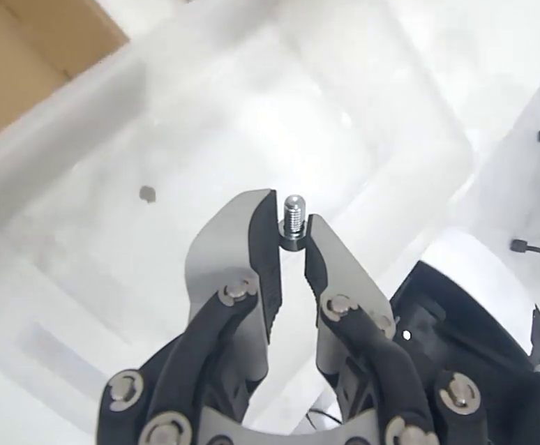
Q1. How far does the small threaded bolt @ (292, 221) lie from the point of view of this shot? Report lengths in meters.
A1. 0.123 meters.

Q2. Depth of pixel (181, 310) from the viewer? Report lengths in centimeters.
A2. 27.6 centimeters.

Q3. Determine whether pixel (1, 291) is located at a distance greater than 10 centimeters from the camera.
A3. Yes.

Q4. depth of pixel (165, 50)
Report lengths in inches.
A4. 8.9 inches.

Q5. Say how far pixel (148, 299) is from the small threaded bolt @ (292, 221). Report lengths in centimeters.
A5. 18.7 centimeters.

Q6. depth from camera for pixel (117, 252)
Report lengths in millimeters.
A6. 253 millimeters.

